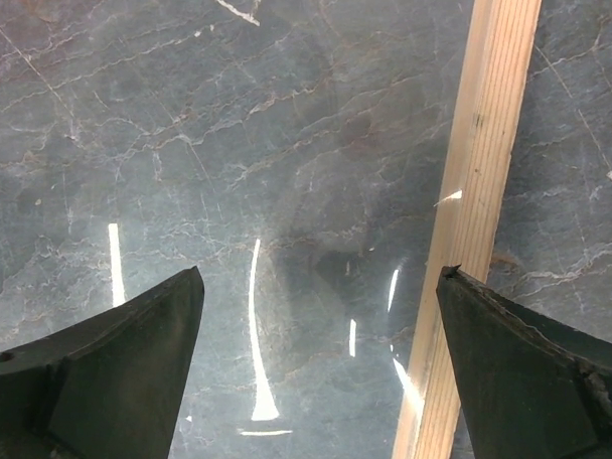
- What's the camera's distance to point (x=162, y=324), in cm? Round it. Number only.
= 11
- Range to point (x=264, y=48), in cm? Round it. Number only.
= 18
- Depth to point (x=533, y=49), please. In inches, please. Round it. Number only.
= 6
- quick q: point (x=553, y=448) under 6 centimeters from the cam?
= No
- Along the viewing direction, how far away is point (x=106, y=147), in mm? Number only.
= 205
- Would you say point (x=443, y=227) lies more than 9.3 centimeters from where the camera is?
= Yes
